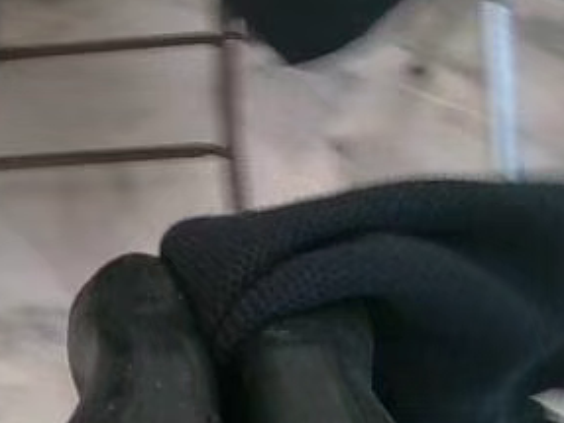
### Point (498, 337) or point (282, 392): which one is nearer the camera?
Point (282, 392)

### Point (496, 83) or point (158, 270): which one is nearer the camera?
Point (158, 270)

### what's the real distance point (496, 83) to point (158, 270)
87.7 cm

